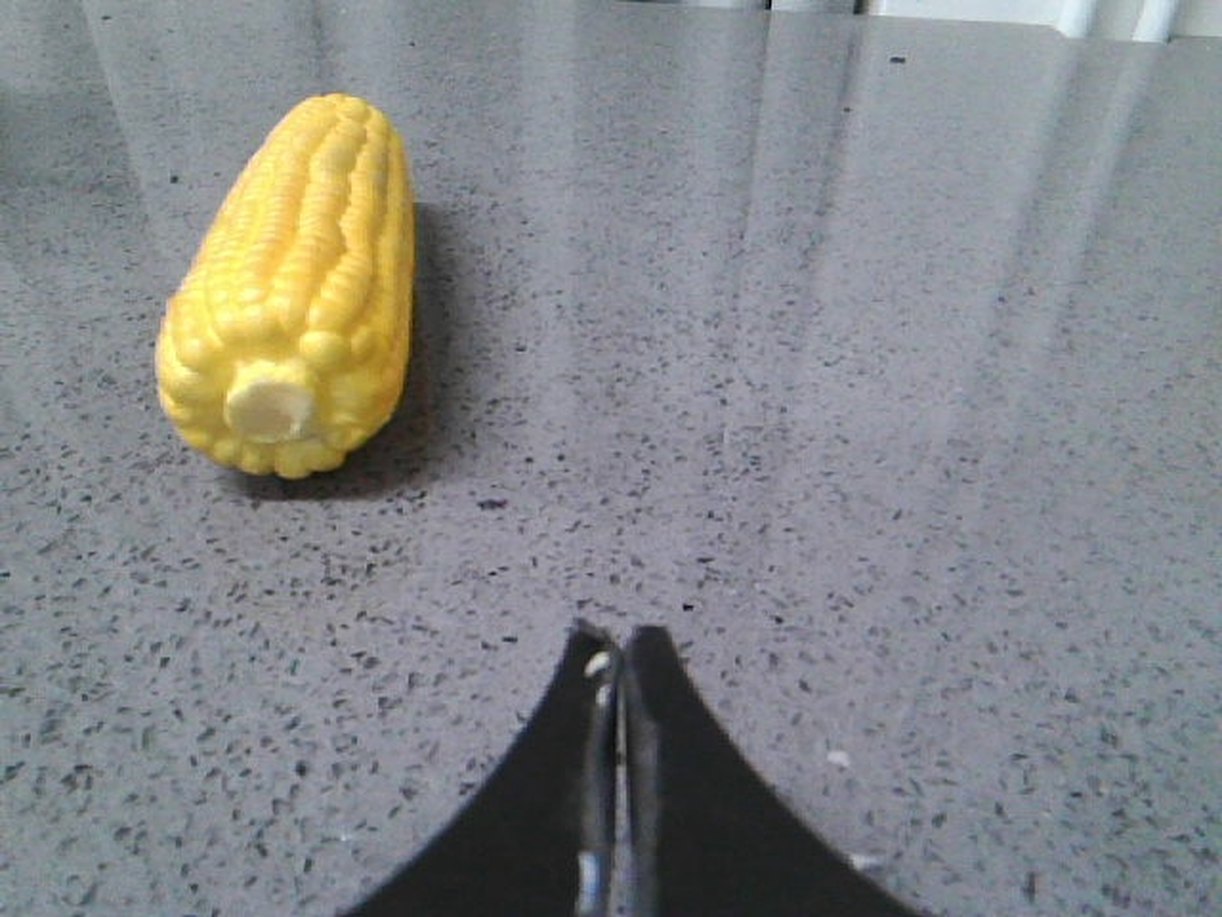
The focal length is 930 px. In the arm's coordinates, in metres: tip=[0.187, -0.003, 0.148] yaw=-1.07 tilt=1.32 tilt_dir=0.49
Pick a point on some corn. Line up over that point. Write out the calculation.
Corn: at (287, 325)
Spot straight below the gripper: (616, 876)
Error right in the picture ≈ -0.063 m
Error up in the picture ≈ 0.085 m
Picture right, in the arm's axes = (cos(yaw), sin(yaw)) = (cos(-1.07), sin(-1.07)) = (0.480, -0.877)
Picture up, in the arm's axes = (-sin(yaw), cos(yaw)) = (0.877, 0.480)
Move = error right × picture right + error up × picture up = -0.063 × (0.480, -0.877) + 0.085 × (0.877, 0.480) = (0.044, 0.096) m
New position = tip + move = (0.187, -0.003) + (0.044, 0.096) = (0.231, 0.093) m
Distance to move = √(0.044² + 0.096²) = 0.106 m
Already lined up (within 0.02 m)? 0.106 ≥ 0.02, so no
